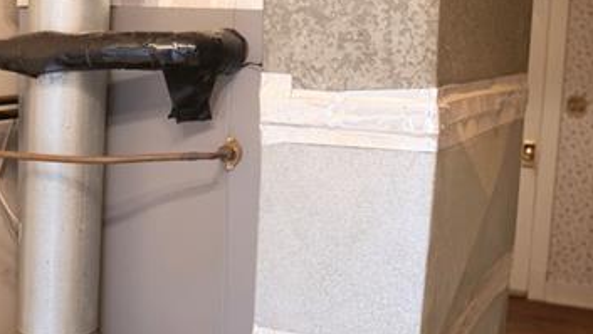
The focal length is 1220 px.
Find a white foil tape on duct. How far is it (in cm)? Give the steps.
Pixel: (388, 114)
Edge pixels: (261, 118), (523, 111)
Size in pixels = √((523 - 261)² + (118 - 111)²) = 262 px
True size ≈ 32.7 cm
Distance = focal length · true size / size in pixels = 1220 · 32.7 / 262 = 152.3 cm
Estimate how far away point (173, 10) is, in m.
1.812
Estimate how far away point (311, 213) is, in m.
1.534
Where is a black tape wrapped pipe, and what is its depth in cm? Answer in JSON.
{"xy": [31, 61], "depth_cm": 172.0}
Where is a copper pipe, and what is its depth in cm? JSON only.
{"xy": [44, 158], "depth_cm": 174.5}
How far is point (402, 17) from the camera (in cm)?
146.1
